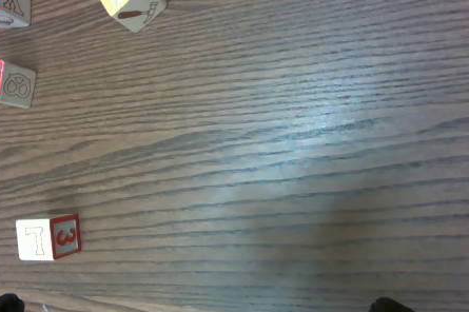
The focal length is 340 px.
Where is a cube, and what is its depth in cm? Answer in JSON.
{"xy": [50, 236], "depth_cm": 23.4}
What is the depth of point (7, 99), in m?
0.252
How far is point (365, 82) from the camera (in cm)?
19.3
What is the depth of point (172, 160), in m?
0.235
